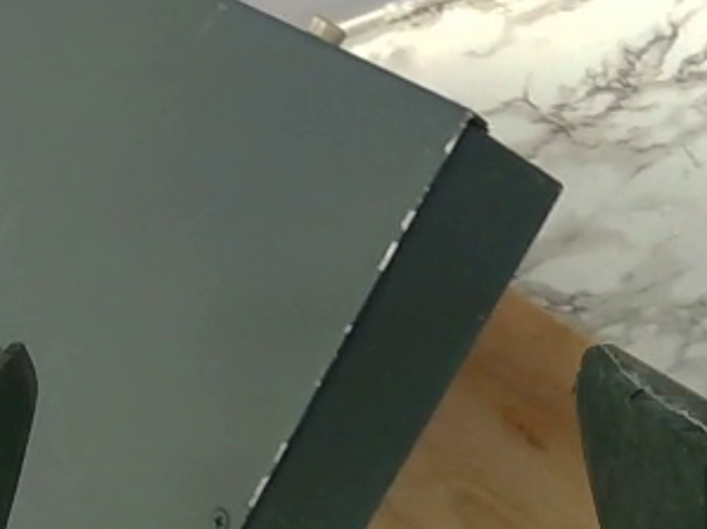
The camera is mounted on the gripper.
- Who is nearer to the camera, the spot at (684, 430) or the spot at (606, 364)?
= spot at (684, 430)
- Compare the depth of the spot at (112, 131) and the spot at (122, 456). Which is farther?
= spot at (112, 131)
- the spot at (58, 48) further than 14 centimeters from cam
= Yes.
- What distance separates the spot at (520, 243) from the camera, in centimeters? Digits only.
= 21.0
